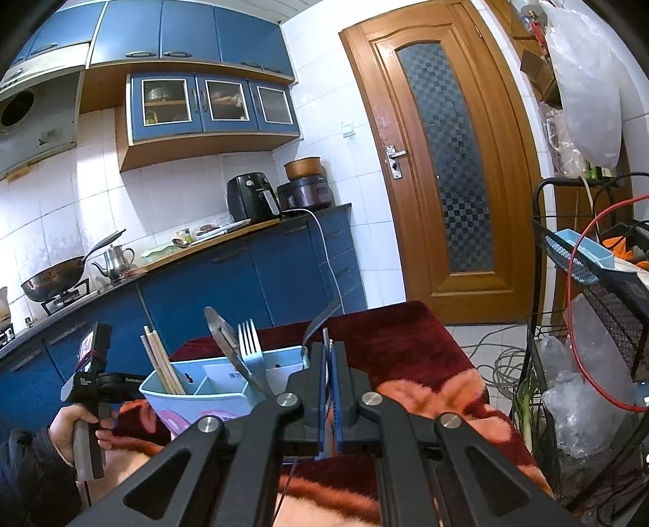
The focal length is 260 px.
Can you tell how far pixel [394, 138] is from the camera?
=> 116.7 centimeters
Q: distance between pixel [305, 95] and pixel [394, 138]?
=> 72.3 centimeters
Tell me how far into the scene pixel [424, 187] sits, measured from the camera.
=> 118.3 centimeters
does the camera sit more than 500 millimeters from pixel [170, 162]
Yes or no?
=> yes
